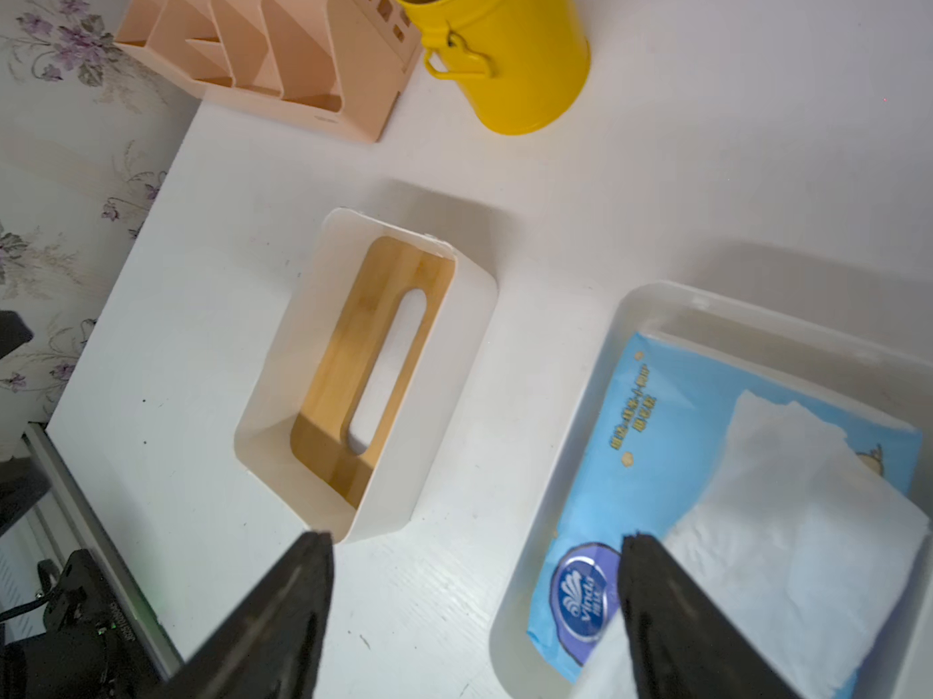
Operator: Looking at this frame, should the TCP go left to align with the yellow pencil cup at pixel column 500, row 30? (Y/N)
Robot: N
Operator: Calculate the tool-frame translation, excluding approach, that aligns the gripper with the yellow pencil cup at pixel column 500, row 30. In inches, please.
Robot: Right 0.6 in and up 4.0 in
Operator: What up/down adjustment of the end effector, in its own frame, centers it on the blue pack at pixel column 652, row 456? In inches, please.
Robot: Down 1.7 in
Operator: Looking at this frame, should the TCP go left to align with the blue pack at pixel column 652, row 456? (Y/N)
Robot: N
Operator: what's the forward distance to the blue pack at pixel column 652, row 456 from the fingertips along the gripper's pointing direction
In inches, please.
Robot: Approximately 2.9 in
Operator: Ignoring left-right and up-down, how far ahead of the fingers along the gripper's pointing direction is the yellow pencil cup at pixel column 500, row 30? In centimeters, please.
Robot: Approximately 21.7 cm
